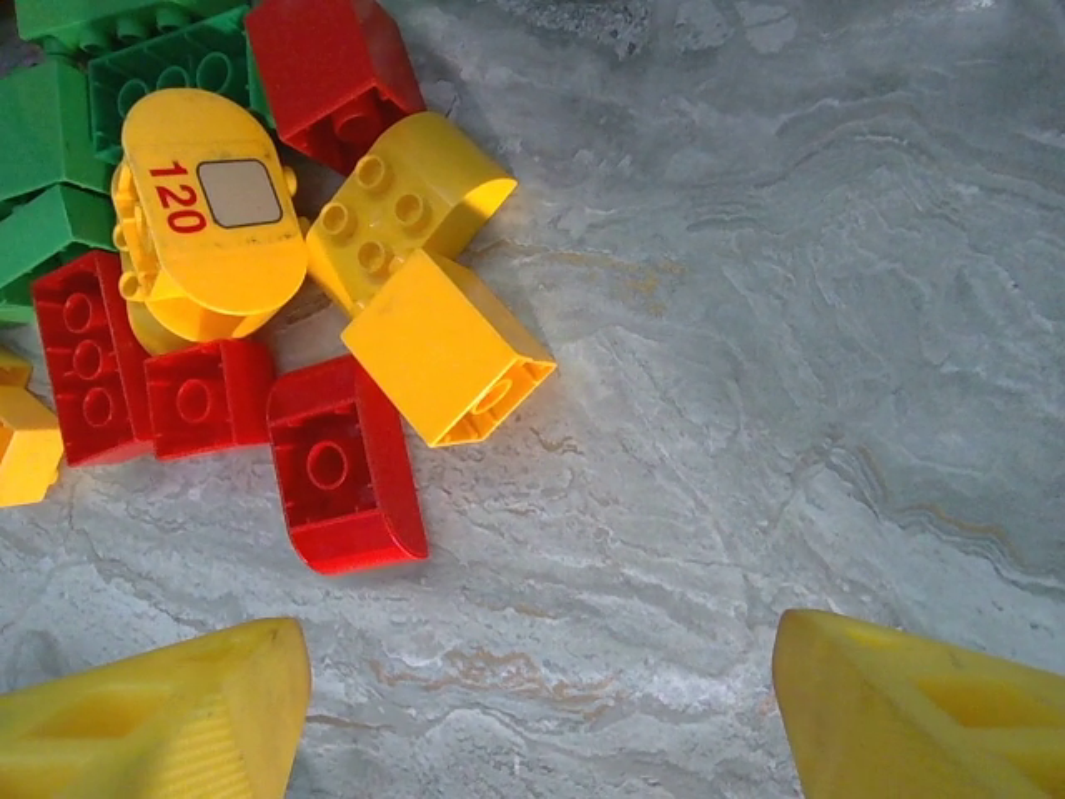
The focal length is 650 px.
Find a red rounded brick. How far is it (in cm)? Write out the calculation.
Position in the image: (341, 466)
Opposite edges: (319, 363), (365, 567)
Size in the image = sqrt((365 - 319)^2 + (567 - 363)^2) = 209 px
Real size ≈ 5.9 cm
Depth = focal length * real size / size in the image = 650 * 5.9 / 209 = 18.3 cm
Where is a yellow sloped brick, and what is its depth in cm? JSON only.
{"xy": [446, 347], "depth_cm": 15.4}
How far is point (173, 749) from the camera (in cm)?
6.1
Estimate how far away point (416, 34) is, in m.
0.194
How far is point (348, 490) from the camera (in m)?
0.176
